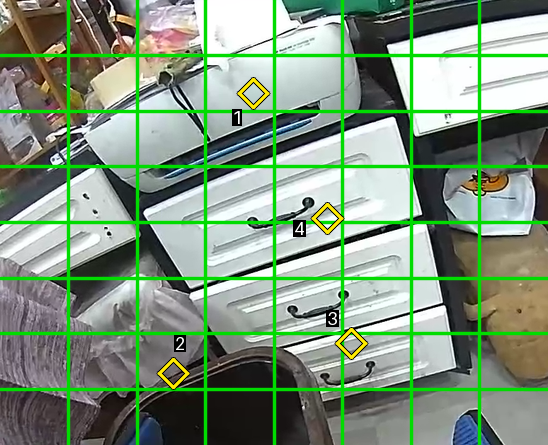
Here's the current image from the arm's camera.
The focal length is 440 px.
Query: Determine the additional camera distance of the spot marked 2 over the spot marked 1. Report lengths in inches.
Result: roughly 9.6 in
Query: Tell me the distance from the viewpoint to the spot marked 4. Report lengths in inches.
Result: roughly 27.2 in
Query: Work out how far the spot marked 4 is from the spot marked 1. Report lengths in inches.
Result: roughly 9.3 in
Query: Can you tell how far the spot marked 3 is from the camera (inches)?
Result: roughly 30.9 in
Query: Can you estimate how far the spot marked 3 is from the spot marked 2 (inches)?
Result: roughly 14.0 in
